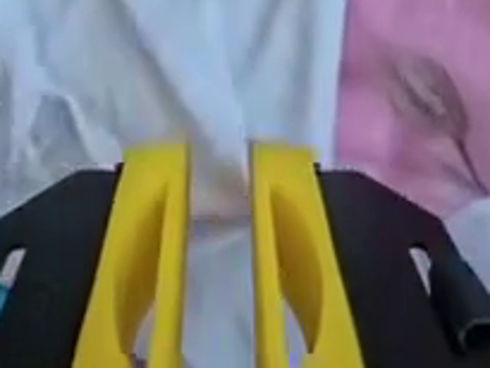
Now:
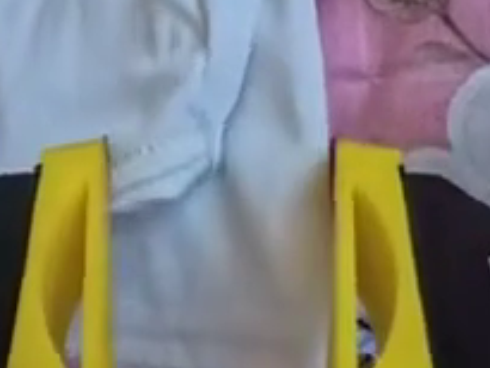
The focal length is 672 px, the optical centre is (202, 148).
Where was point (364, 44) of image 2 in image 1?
[381, 137]
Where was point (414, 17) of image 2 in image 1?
[430, 130]
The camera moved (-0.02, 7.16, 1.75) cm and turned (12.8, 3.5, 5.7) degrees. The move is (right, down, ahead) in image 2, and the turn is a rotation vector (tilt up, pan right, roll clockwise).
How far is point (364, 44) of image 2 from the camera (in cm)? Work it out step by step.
Same point in image 1: (381, 137)
Lens distortion: small
Without the rotation = (381, 137) rotated by (-12.8, -3.5, -5.7) degrees = (346, 272)
Parallax in y = 272 − 44 = 228 px
Pixels from centre = 272 − 148 = 124 px
Depth = (focal length × move down − pixels from centre × move ahead) ÷ parallax = (672 × 7.16 − 124 × 1.75) ÷ 228 = (4811.52 − 217) ÷ 228 = 4594.52 ÷ 228 = 20.2 cm
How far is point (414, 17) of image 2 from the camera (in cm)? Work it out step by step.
Same point in image 1: (430, 130)
Lens distortion: too large to triangulate
Depth by eye ≈ 18.6 cm
